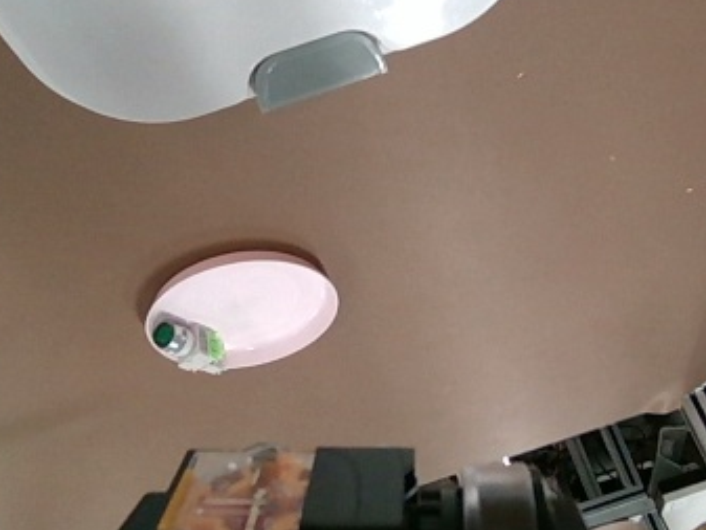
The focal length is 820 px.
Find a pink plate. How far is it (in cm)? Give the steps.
Pixel: (267, 302)
Endpoints: (149, 310), (336, 310)
Size in pixels = 336 − 149 = 187 px
Actual size ≈ 17.6 cm
Distance = focal length × actual size / size in pixels = 820 × 17.6 / 187 = 77.2 cm
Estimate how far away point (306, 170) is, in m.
0.664
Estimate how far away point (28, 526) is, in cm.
106.3
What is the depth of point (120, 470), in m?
1.004
